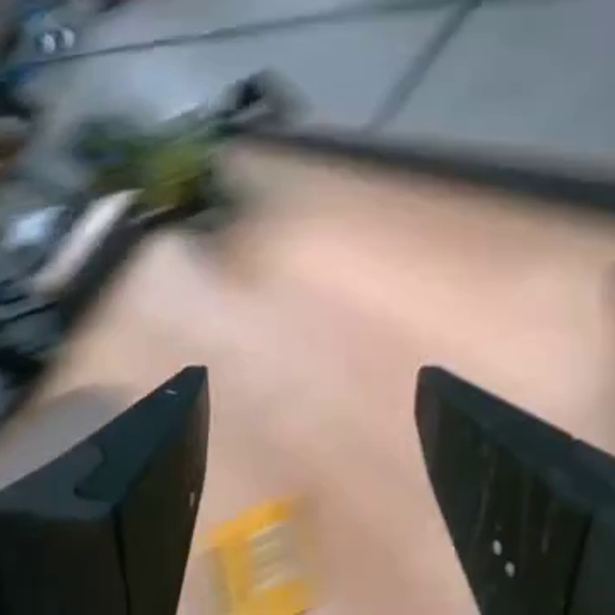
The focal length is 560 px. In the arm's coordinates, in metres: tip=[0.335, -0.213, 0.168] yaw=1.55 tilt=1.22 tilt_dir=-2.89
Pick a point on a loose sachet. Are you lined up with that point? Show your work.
Loose sachet: at (262, 556)
Where the gripper would land if lowered straight down: (558, 613)
Gap right in the picture ≈ -0.141 m
Gap up in the picture ≈ 0.051 m
Picture right, in the arm's axes = (cos(yaw), sin(yaw)) = (cos(1.55), sin(1.55)) = (0.021, 1.000)
Picture up, in the arm's axes = (-sin(yaw), cos(yaw)) = (-1.000, 0.021)
Move = gap right × picture right + gap up × picture up = -0.141 × (0.021, 1.000) + 0.051 × (-1.000, 0.021) = (-0.054, -0.140) m
Goal = tip + move = (0.335, -0.213) + (-0.054, -0.140) = (0.281, -0.353) m
Length of the move = √((-0.054)² + (-0.140)²) = 0.150 m
Lined up (within 0.02 m)? 0.150 ≥ 0.02, so no
